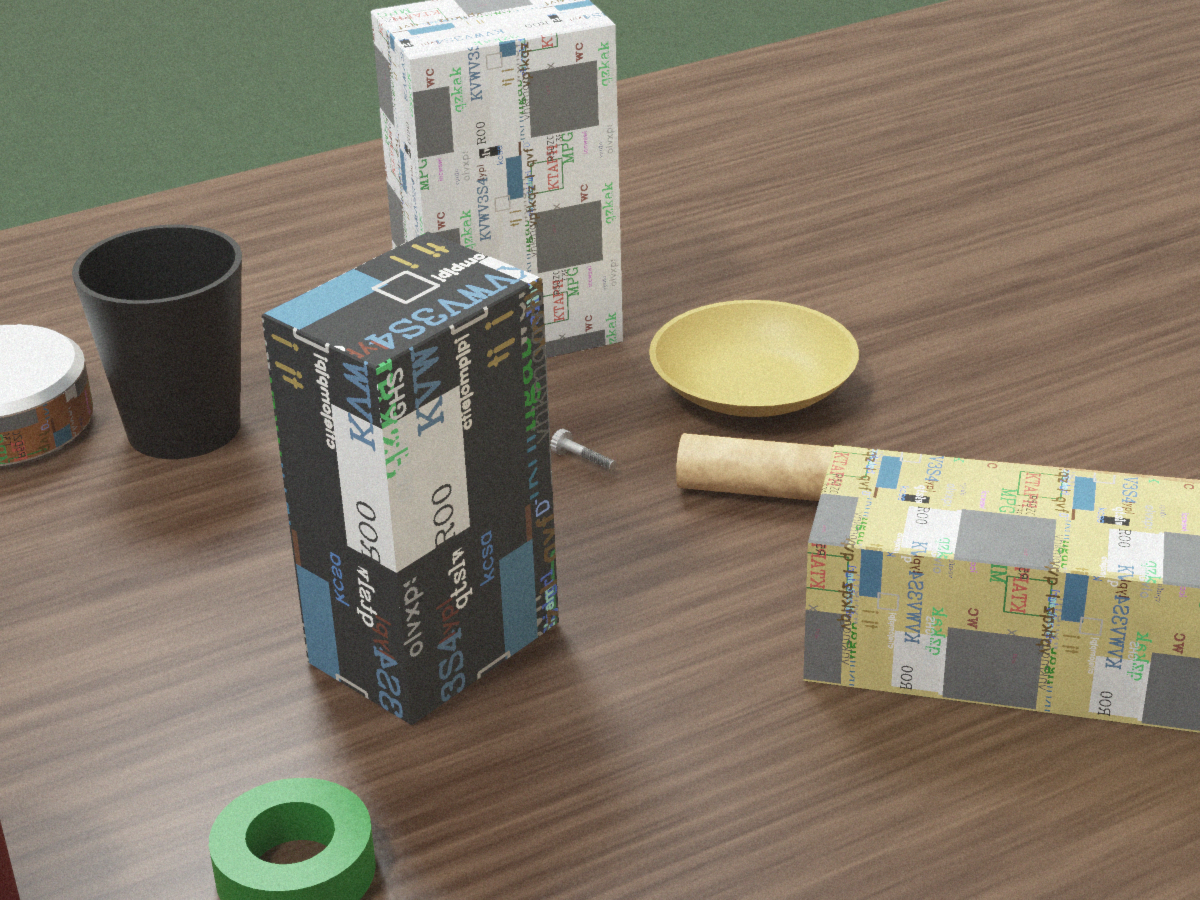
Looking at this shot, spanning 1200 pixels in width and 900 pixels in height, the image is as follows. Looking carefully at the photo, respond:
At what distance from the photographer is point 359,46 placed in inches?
148.97

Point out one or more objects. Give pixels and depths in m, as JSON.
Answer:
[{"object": "cup", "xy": [168, 339], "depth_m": 0.941}]

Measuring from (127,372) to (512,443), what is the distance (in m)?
0.241

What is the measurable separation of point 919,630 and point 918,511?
0.046 meters

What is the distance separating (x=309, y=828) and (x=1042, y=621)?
28.7 centimetres

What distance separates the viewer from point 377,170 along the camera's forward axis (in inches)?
49.07

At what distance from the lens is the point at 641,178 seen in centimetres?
122.7

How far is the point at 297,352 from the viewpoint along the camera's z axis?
759mm

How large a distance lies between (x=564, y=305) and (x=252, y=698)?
295 millimetres

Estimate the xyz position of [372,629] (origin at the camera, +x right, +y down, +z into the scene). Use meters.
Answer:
(-0.088, 0.070, 0.808)

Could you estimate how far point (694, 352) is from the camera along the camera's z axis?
104.1cm

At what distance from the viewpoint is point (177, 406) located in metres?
0.966

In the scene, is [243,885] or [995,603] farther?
[995,603]

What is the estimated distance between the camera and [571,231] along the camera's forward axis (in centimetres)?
102.2

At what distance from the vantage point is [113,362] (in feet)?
3.140

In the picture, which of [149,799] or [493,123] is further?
[493,123]

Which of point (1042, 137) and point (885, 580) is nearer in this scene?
point (885, 580)

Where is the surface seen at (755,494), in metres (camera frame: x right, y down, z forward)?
(0.070, 0.020, 0.941)
